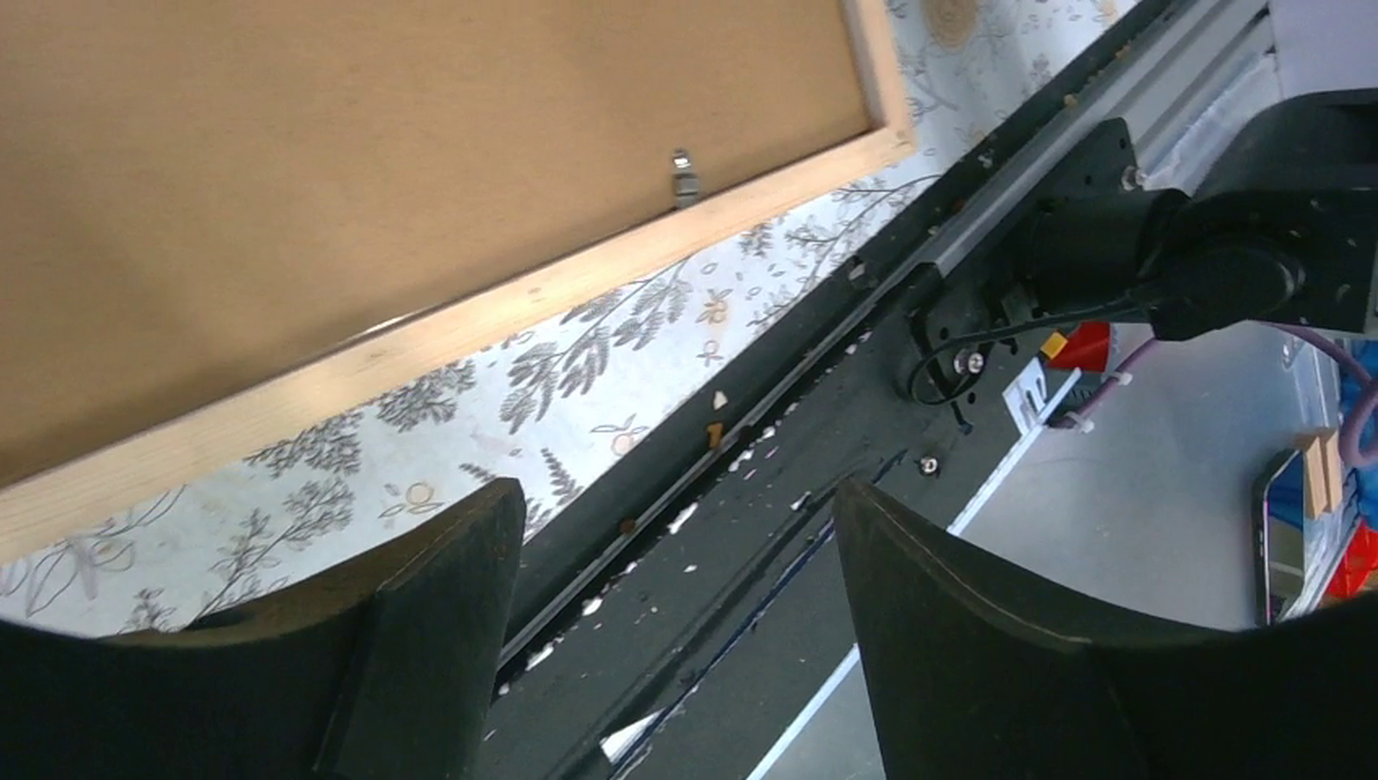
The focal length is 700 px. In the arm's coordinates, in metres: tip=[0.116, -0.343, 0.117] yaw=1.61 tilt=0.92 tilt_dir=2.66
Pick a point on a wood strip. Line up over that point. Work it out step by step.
Wood strip: at (59, 502)
Going straight down, the gripper lands at: (516, 422)
Offset right in the picture ≈ -0.119 m
Offset up in the picture ≈ -0.009 m
Picture right, in the arm's axes = (cos(yaw), sin(yaw)) = (cos(1.61), sin(1.61)) = (-0.039, 0.999)
Picture up, in the arm's axes = (-sin(yaw), cos(yaw)) = (-0.999, -0.039)
Move = offset right · picture right + offset up · picture up = -0.119 · (-0.039, 0.999) + (-0.009) · (-0.999, -0.039) = (0.014, -0.119) m
Goal = tip + move = (0.116, -0.343) + (0.014, -0.119) = (0.130, -0.462) m
Distance to move = √(0.014² + (-0.119)²) = 0.120 m
Lined up before the move (within 0.02 m)? 0.120 ≥ 0.02, so no
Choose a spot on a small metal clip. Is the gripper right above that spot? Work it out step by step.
Small metal clip: at (686, 179)
Going straight down, the gripper lands at: (516, 422)
Offset right in the picture ≈ 0.064 m
Offset up in the picture ≈ 0.087 m
Picture right, in the arm's axes = (cos(yaw), sin(yaw)) = (cos(1.61), sin(1.61)) = (-0.039, 0.999)
Picture up, in the arm's axes = (-sin(yaw), cos(yaw)) = (-0.999, -0.039)
Move = offset right · picture right + offset up · picture up = 0.064 · (-0.039, 0.999) + 0.087 · (-0.999, -0.039) = (-0.089, 0.061) m
Goal = tip + move = (0.116, -0.343) + (-0.089, 0.061) = (0.027, -0.282) m
Distance to move = √((-0.089)² + 0.061²) = 0.108 m
Lined up (within 0.02 m)? 0.108 ≥ 0.02, so no
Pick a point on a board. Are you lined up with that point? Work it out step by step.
Board: at (327, 186)
Going straight down, the gripper lands at: (516, 422)
Offset right in the picture ≈ -0.055 m
Offset up in the picture ≈ 0.074 m
Picture right, in the arm's axes = (cos(yaw), sin(yaw)) = (cos(1.61), sin(1.61)) = (-0.039, 0.999)
Picture up, in the arm's axes = (-sin(yaw), cos(yaw)) = (-0.999, -0.039)
Move = offset right · picture right + offset up · picture up = -0.055 · (-0.039, 0.999) + 0.074 · (-0.999, -0.039) = (-0.072, -0.058) m
Goal = tip + move = (0.116, -0.343) + (-0.072, -0.058) = (0.044, -0.401) m
Distance to move = √((-0.072)² + (-0.058)²) = 0.092 m
Lined up (within 0.02 m)? 0.092 ≥ 0.02, so no
